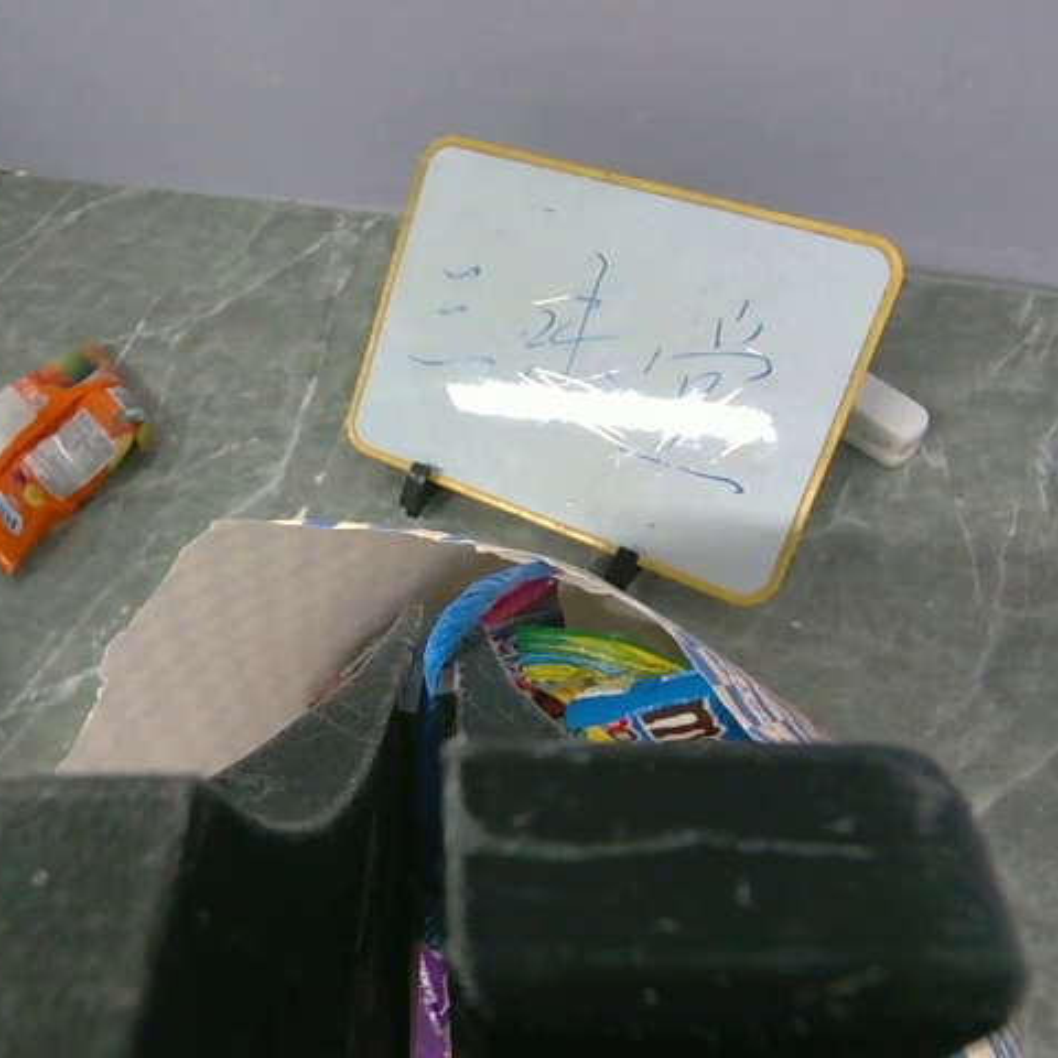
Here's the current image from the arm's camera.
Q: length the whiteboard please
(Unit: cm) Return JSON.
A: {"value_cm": 29.7}
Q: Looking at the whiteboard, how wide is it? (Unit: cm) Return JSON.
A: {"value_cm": 20.9}
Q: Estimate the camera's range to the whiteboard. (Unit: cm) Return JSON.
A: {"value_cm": 51.4}
